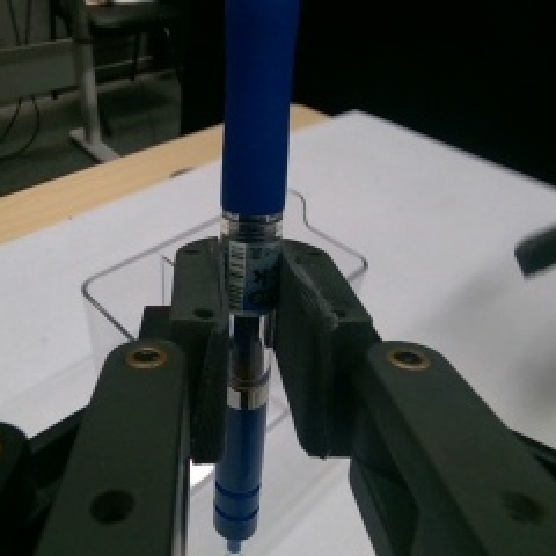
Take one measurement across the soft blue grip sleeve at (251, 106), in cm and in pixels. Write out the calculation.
Actual size ≈ 1.0 cm
Endpoints: (225, 106), (287, 108)
Size in the image = √((287 − 225)² + (108 − 106)²) = 62 px
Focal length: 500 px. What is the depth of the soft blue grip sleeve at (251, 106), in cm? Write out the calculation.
Depth = focal length × actual size / size in the image = 500 × 1.0 / 62 = 8.1 cm
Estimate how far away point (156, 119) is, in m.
2.09
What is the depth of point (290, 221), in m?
0.27
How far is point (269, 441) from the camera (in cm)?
26.9
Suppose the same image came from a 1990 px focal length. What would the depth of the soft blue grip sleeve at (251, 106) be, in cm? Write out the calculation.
Depth = focal length × actual size / size in the image = 1990 × 1.0 / 62 = 32.1 cm
